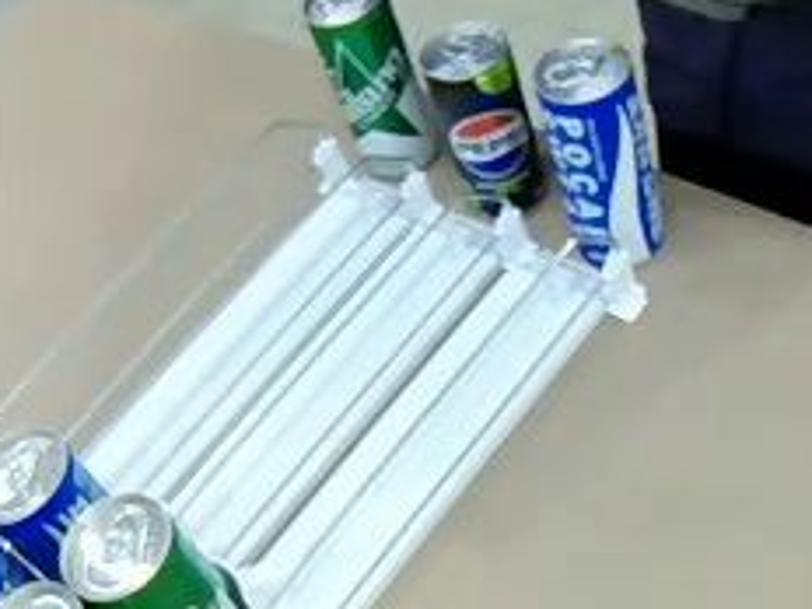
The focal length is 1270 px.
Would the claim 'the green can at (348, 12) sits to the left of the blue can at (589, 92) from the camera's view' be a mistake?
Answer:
No.
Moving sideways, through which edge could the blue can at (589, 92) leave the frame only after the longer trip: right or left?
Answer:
Left.
